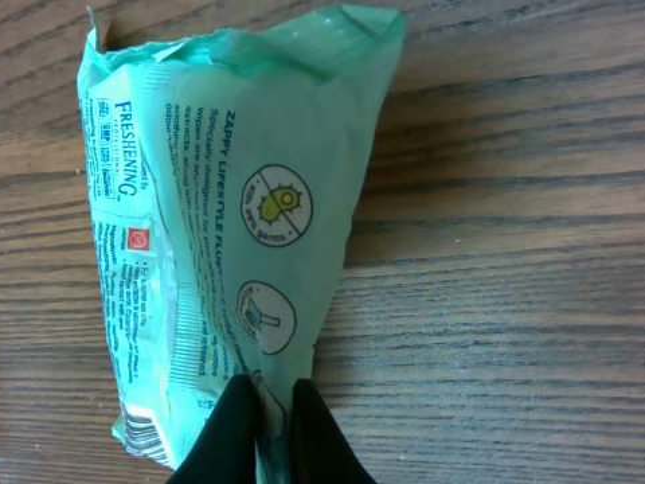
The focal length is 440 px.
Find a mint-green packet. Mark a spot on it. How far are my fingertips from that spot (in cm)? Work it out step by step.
Where the fingertips would meet: pixel (284, 400), depth ≈ 9.5 cm
Mint-green packet: pixel (230, 113), depth ≈ 7.9 cm
Forward = object depth - fingertip depth = 7.9 - 9.5 = -1.6 cm
Right of the fingertips ≈ -1.0 cm
Down from the fingertips ≈ -5.8 cm
Straight-line distance = √(forward² + right² + down²) = √((-1.6)² + (-1.0)² + (-5.8)²) = 6.1 cm
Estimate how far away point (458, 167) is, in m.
0.103
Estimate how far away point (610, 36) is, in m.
0.088
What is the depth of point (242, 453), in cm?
6.6
